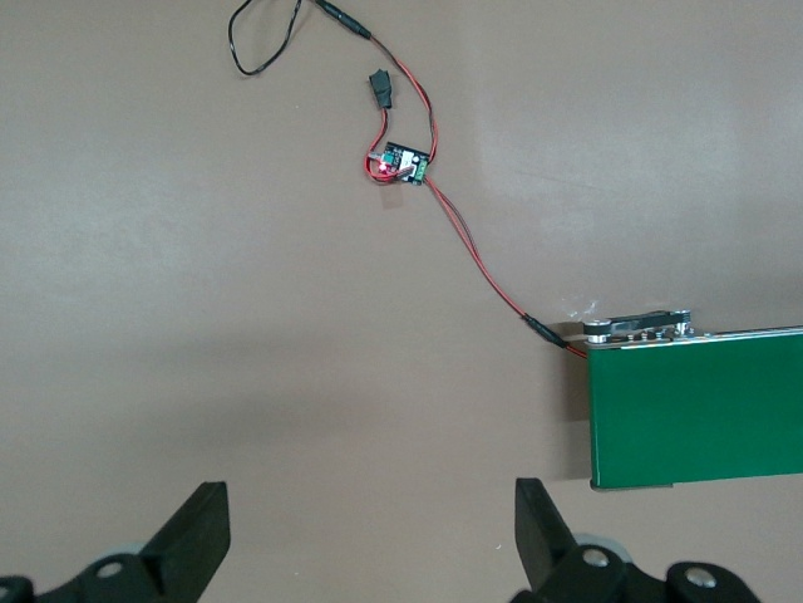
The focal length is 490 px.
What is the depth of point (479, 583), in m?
0.591
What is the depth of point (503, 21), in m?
0.519
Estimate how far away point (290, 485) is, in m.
0.579
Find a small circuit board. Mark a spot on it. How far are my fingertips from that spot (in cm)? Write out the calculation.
Where the fingertips would meet: at (375, 490), depth ≈ 16.4 cm
Small circuit board: at (399, 157), depth ≈ 52.6 cm
Forward = object depth − fingertip depth = 52.6 − 16.4 = 36.2 cm
Right of the fingertips ≈ 0.4 cm
Down from the fingertips ≈ -22.4 cm
Distance = √(forward² + right² + down²) = √(36.2² + 0.4² + (-22.4)²) = 42.6 cm
